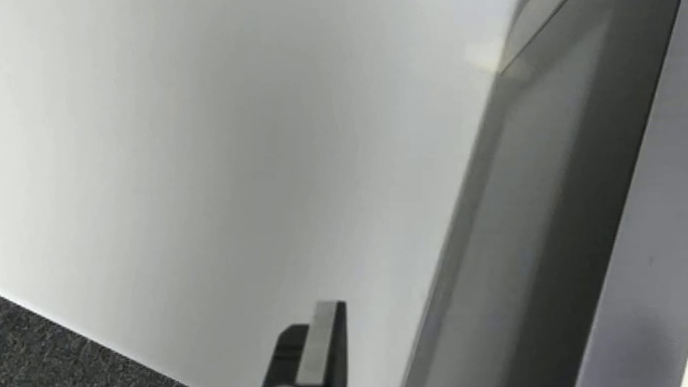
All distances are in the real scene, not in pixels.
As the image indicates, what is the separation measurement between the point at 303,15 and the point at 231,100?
0.069 m

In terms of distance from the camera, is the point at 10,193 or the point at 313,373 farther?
the point at 10,193

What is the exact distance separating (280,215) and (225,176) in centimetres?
4.0

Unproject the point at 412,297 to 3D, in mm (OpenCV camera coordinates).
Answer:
(43, 64, 419)

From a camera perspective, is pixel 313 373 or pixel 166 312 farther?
pixel 166 312

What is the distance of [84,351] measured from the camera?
1303 mm

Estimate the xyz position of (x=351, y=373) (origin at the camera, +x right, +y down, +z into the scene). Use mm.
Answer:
(5, 109, 411)

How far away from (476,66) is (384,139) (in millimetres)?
75

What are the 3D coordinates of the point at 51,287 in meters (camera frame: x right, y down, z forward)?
(-0.169, 0.056, 0.411)

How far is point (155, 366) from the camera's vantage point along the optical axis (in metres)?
0.408

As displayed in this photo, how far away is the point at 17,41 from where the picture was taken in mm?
428

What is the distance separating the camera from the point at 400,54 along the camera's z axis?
1.434 ft

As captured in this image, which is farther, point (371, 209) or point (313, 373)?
point (371, 209)

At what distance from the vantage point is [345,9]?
17.28 inches

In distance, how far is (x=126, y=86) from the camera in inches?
16.83

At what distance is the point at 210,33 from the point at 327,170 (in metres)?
0.109

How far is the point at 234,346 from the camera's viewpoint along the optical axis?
16.14 inches

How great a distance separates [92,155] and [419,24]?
0.703 feet

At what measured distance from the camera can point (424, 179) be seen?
42.8cm

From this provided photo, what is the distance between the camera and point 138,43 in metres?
0.431

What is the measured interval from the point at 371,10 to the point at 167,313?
22.3 centimetres
